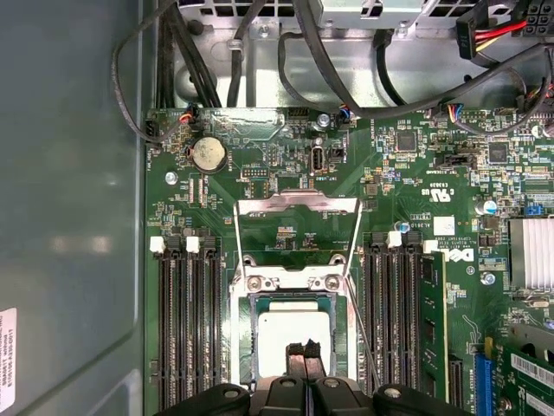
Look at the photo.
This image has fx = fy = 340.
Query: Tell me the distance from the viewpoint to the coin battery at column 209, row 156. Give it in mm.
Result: 207 mm
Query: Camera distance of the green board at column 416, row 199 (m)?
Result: 0.212 m
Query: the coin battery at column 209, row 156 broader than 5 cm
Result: No
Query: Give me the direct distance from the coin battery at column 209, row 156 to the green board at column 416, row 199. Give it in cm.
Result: 13.0 cm
